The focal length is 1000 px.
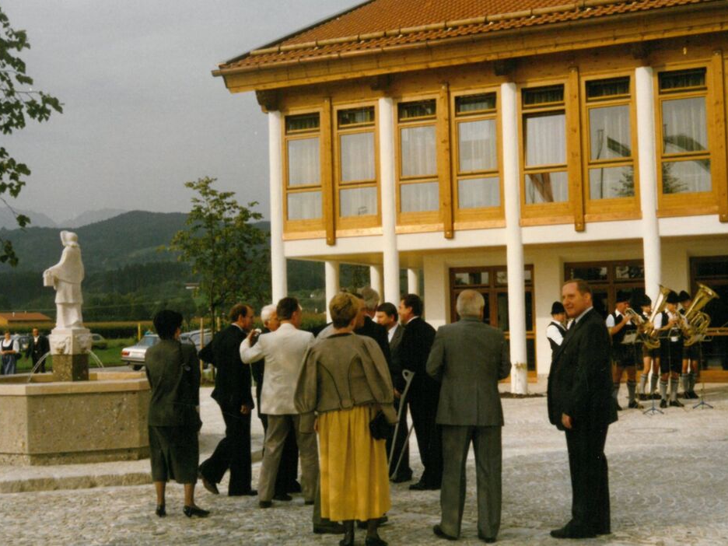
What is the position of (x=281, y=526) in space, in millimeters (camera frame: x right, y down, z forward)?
(-666, 2060, 8138)

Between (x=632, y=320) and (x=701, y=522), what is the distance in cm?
895

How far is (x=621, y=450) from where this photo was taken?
12.0m

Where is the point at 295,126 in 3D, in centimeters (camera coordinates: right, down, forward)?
(-160, -341, 2335)

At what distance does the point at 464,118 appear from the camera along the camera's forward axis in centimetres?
2165

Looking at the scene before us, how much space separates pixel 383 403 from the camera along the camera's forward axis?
7364mm

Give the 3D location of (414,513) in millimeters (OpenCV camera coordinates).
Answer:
(424, 2037, 8494)

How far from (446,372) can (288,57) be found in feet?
53.0

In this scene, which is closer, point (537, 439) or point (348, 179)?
point (537, 439)

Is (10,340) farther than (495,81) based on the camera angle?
Yes

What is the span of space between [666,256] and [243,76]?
1041 cm

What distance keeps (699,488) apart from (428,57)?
1376 cm

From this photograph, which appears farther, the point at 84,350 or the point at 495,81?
the point at 495,81

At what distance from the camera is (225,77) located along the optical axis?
75.8 feet

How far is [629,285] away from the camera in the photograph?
2312cm

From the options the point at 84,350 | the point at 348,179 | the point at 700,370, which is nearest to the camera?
the point at 84,350

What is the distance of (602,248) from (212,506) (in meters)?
15.8

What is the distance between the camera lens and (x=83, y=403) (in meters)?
11.5

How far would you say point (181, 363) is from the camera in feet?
28.7

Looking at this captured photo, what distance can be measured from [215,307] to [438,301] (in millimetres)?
11198

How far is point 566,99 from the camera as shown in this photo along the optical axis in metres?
20.7

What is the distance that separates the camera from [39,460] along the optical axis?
37.4 feet

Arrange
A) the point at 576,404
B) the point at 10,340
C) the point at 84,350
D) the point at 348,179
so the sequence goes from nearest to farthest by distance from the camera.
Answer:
the point at 576,404, the point at 84,350, the point at 348,179, the point at 10,340
